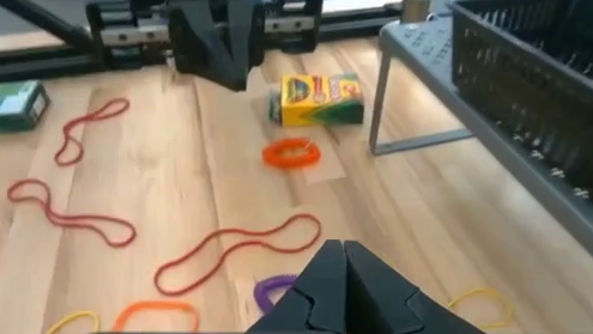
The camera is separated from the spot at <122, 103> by 516 millimeters.
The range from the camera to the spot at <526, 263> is 313 millimeters.
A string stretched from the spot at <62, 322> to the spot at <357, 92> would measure 369 millimeters.
